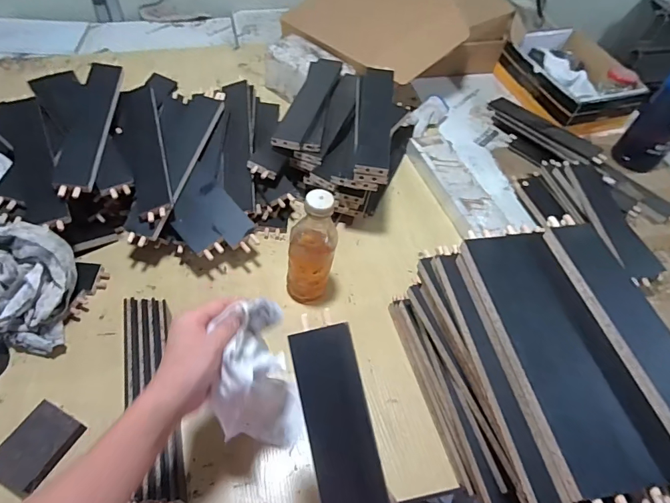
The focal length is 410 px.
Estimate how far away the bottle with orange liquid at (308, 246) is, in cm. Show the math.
Endpoints: (318, 189), (307, 304)
Real span ≈ 17.5 cm
Span in pixels = √((318 − 307)² + (304 − 189)²) = 116 px
Distance = focal length × real span ÷ span in pixels = 410 × 17.5 ÷ 116 = 61.9 cm
